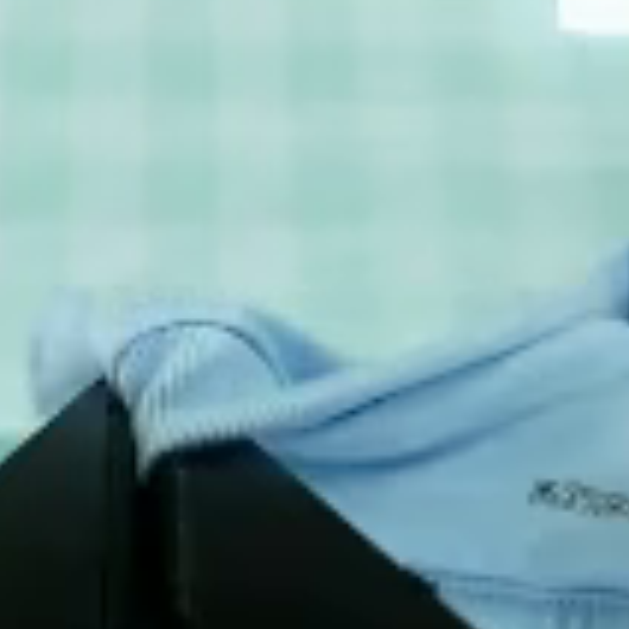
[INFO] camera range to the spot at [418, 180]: 0.74 metres
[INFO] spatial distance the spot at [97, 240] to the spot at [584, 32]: 0.29 metres
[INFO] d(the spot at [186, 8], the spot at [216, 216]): 0.13 metres
